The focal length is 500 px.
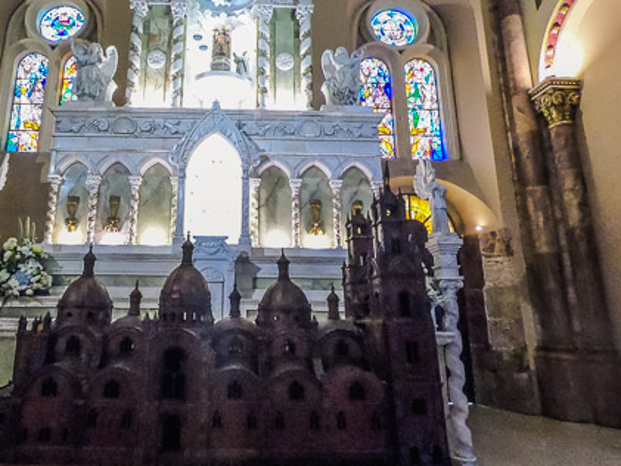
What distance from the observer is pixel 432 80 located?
34.5 ft

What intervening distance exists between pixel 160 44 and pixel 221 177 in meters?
2.74

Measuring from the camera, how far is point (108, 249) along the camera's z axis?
20.5 feet

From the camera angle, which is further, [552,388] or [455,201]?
[455,201]

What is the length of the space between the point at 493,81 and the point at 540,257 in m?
3.01

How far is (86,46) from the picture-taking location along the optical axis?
7023mm

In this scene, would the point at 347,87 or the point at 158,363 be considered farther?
the point at 347,87

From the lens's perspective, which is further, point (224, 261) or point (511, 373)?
point (511, 373)

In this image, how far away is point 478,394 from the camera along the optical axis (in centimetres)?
918

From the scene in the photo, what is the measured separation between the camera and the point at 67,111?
6.56m

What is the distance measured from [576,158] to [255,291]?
5.17 metres

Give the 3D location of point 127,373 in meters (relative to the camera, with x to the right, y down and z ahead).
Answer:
(-0.95, 0.71, 2.52)

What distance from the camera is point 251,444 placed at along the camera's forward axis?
263 cm

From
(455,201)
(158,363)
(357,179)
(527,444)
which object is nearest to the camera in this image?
(158,363)

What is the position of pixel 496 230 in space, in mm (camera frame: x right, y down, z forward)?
(2912, -104, 9016)

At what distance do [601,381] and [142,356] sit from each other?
6.74 metres

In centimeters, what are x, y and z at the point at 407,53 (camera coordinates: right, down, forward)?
(185, -362, 1029)

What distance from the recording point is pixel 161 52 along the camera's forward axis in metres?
7.78

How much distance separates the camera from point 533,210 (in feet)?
27.7

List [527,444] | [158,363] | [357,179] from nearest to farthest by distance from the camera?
1. [158,363]
2. [527,444]
3. [357,179]

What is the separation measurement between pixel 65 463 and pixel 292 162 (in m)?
5.28

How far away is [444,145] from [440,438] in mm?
7997

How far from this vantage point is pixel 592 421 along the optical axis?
7506 mm
